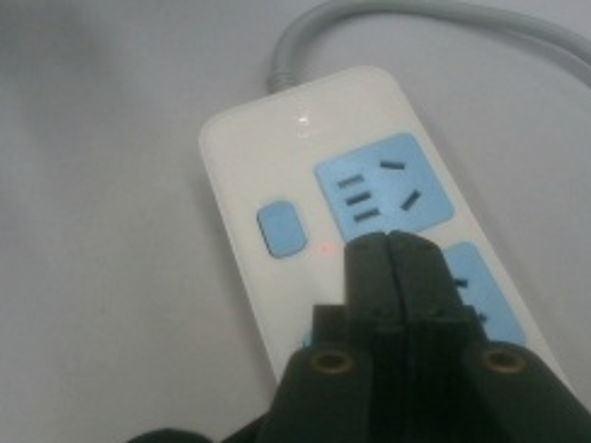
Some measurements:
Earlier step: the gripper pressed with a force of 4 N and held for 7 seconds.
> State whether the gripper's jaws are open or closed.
Closed
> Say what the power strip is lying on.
A plain, pale grey surface
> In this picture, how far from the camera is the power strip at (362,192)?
0.160 meters
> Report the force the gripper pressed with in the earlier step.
The gripper pressed with a force of 4 N.
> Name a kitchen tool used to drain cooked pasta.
A colander is used to drain cooked pasta.
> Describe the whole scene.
A white power strip with blue socket panels and a blue switch lies on a plain, pale grey surface, with a grey cable running from its top end. Dark gripper jaws reach in from the bottom of the view, held together and covering part of the strip. A faint red dot shows on the strip between the switch and the jaws.
